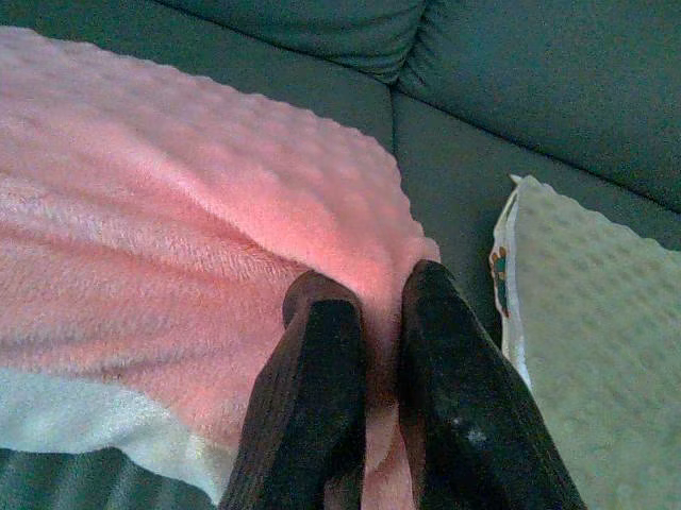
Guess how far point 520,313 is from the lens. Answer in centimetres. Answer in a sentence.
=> From the lens, point 520,313 is about 28.2 cm away.
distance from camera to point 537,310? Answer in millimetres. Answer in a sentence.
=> From the viewpoint of this photo, point 537,310 is 280 mm away.
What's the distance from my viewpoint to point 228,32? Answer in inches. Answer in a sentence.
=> The depth of point 228,32 is 15.8 in.
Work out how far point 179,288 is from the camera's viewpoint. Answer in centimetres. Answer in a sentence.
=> Point 179,288 sits 10.5 cm from the camera.
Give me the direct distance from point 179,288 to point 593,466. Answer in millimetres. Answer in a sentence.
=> The distance of point 179,288 from point 593,466 is about 225 mm.
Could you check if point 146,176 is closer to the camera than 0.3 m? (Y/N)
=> Y
